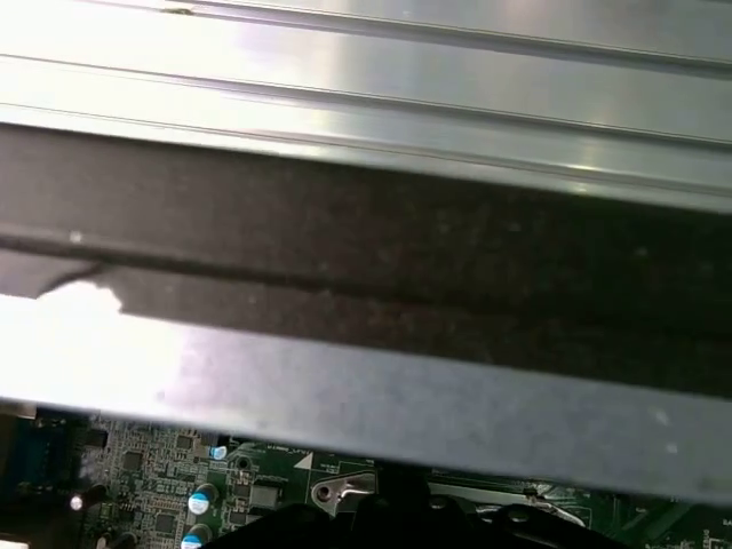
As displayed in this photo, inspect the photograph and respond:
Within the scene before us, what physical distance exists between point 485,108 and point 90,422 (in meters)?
0.217

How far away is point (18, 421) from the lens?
0.541 ft

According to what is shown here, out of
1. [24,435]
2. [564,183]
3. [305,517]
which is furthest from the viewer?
[564,183]

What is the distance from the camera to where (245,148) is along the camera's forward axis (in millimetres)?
215

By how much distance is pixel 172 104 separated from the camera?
217 millimetres

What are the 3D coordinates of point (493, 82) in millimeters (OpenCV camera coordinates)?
(61, -94, 214)

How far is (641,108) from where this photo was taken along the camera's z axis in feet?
0.693

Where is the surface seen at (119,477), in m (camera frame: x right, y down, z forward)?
(-0.095, 0.076, 0.173)

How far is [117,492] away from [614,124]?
26.6 cm

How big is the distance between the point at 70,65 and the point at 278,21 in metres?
0.105

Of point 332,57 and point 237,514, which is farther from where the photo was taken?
point 332,57

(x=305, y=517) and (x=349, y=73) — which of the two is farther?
(x=349, y=73)

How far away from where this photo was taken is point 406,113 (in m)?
0.214

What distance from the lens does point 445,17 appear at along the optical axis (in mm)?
215

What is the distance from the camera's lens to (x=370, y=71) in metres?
0.216

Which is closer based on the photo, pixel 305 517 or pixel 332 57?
pixel 305 517

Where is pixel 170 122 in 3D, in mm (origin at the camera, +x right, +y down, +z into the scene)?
(-93, -76, 217)

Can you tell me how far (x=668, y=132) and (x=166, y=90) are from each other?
0.240 metres

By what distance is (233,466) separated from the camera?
173mm

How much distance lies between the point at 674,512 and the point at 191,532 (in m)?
0.181

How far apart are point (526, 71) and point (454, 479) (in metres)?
0.185

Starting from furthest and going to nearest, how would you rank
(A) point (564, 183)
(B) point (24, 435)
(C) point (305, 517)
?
(A) point (564, 183)
(B) point (24, 435)
(C) point (305, 517)

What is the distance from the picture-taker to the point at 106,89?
0.219m
